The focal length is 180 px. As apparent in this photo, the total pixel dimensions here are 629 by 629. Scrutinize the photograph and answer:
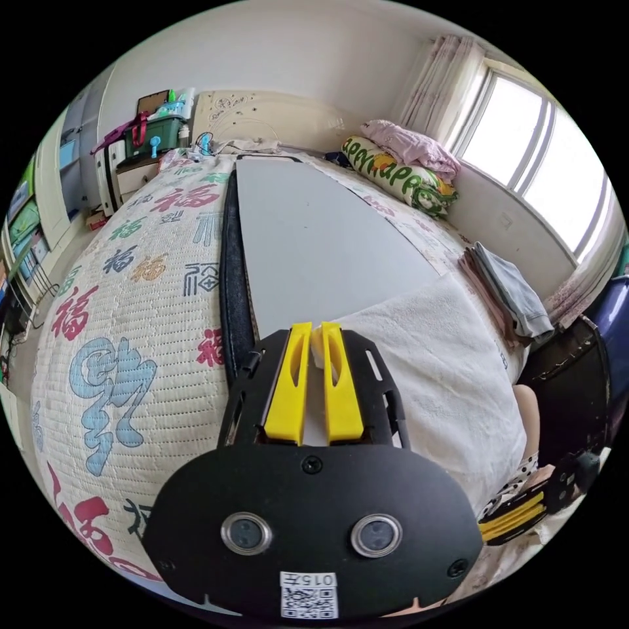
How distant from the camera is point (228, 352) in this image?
12.45 inches

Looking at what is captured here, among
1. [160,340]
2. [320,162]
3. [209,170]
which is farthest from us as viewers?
[320,162]

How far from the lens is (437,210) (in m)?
1.812

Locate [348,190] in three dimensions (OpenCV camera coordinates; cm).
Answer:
(21.9, -92.8, 110.3)

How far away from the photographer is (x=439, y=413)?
299 millimetres

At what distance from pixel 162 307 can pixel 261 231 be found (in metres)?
0.369

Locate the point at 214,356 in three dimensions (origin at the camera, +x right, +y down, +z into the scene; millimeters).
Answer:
(-193, 64, 313)

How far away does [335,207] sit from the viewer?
0.811 metres

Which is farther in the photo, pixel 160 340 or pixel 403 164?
pixel 403 164

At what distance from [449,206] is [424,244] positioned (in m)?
1.886

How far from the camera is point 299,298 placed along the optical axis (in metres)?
0.415

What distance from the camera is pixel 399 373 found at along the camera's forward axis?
32.1 centimetres

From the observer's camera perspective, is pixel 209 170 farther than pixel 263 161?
No

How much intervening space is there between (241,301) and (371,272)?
1.285ft

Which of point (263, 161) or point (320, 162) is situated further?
point (320, 162)

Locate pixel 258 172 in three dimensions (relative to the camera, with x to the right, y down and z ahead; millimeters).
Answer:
(-398, -1009, 972)

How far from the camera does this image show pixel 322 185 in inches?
40.64

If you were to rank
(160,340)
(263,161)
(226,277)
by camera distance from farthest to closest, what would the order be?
(263,161)
(226,277)
(160,340)

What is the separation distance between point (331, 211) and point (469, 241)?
2.248 metres

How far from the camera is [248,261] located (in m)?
0.444

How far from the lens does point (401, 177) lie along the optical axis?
150.4 centimetres

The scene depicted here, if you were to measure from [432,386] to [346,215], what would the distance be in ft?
2.584

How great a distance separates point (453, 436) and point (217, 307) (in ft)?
1.882
